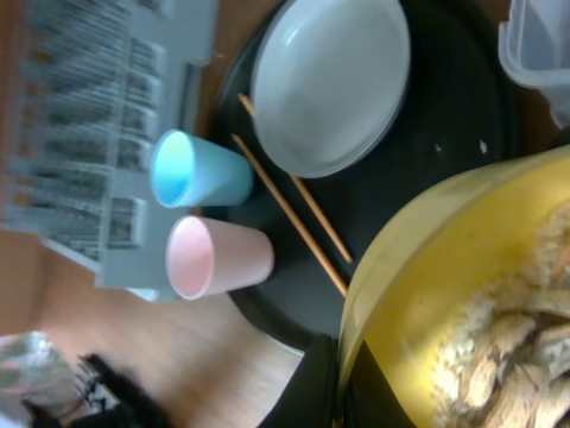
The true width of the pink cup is 7 centimeters.
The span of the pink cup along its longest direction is 10 centimeters.
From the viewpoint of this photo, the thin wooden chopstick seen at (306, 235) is 38 centimeters away.
